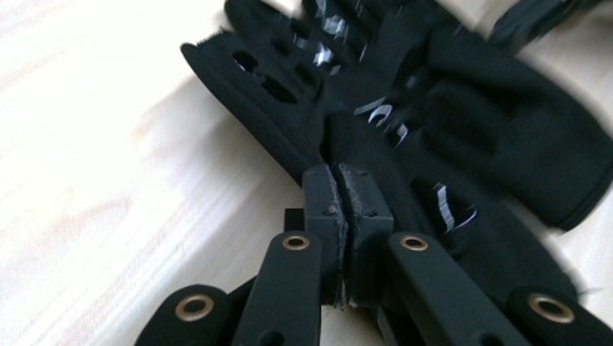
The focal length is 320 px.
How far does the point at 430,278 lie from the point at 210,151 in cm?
11.8

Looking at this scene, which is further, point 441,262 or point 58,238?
point 58,238

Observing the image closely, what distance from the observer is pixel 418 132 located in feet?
0.586

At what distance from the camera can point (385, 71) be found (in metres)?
0.193

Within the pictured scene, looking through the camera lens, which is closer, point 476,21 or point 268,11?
point 268,11

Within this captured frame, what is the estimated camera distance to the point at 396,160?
168 mm

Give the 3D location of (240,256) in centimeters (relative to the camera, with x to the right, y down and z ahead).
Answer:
(-2.8, 3.5, 13.5)

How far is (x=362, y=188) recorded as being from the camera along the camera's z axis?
0.095 m

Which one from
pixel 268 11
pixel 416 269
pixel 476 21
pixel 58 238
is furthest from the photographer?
pixel 476 21

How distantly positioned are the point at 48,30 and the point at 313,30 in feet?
0.467

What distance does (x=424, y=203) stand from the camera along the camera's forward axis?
0.158 m

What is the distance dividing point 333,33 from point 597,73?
19.7 centimetres

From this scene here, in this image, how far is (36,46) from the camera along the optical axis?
15.9cm

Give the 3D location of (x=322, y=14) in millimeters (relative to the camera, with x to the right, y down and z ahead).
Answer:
(10, -102, 206)

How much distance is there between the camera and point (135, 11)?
180mm

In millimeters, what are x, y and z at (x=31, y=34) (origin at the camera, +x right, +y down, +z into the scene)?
(-139, -70, 161)

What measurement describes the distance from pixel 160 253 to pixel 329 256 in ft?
0.262

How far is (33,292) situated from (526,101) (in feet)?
0.808

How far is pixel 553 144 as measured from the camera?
0.170 m

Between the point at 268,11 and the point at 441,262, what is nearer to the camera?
the point at 441,262

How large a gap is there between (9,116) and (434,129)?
20.7cm

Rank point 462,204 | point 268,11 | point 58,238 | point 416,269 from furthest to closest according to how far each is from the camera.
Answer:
1. point 268,11
2. point 462,204
3. point 58,238
4. point 416,269

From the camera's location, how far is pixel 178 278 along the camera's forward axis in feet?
0.416
